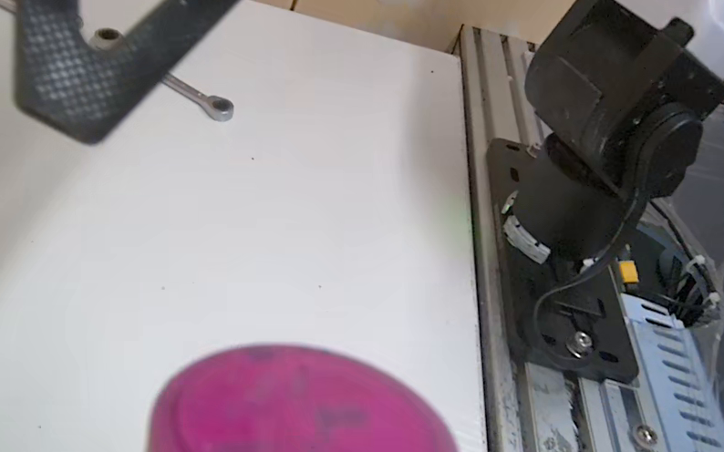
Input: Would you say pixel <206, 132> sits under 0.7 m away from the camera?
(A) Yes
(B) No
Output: A
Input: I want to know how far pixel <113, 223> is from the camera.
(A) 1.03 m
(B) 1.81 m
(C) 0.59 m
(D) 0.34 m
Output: D
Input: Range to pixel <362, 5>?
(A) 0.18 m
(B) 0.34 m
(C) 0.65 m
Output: C
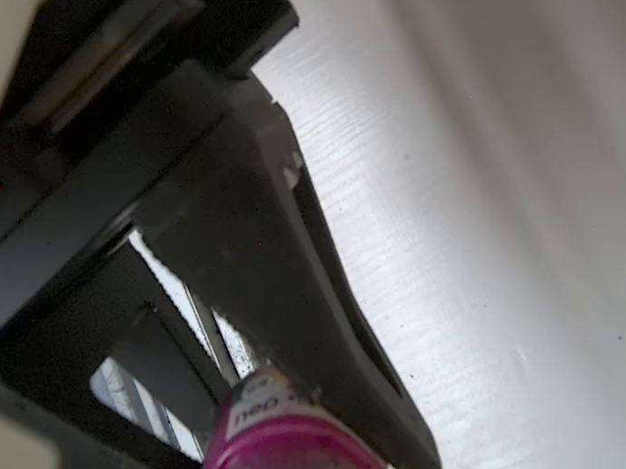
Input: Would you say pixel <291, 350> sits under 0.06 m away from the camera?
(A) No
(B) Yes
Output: A
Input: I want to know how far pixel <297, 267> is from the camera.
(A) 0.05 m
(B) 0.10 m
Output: B
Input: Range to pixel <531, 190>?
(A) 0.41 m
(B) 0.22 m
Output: B
